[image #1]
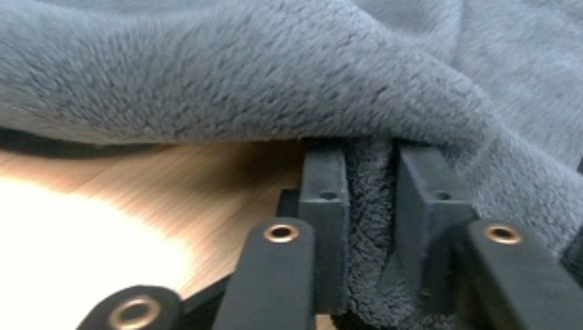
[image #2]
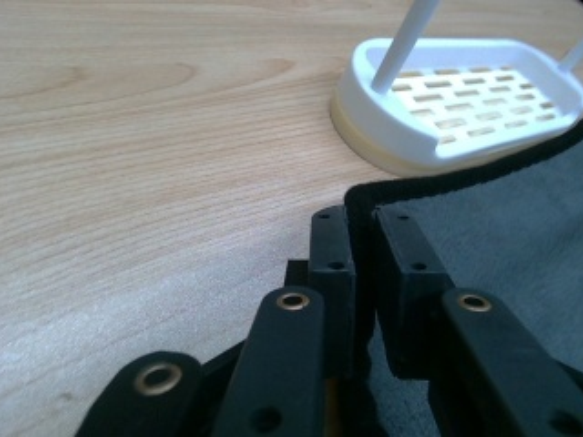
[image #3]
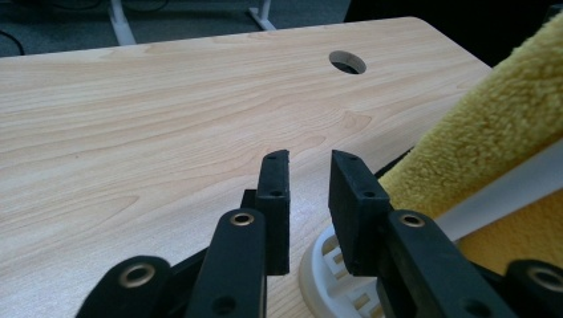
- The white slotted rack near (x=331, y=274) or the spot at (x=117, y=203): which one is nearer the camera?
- The closer one is the white slotted rack near (x=331, y=274).
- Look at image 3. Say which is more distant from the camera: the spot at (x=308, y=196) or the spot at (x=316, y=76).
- The spot at (x=316, y=76).
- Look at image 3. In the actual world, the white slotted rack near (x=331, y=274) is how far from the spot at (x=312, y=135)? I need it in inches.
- That's roughly 5.4 inches.
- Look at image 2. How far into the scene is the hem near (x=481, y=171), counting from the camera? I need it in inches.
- It's roughly 7.2 inches from the lens.
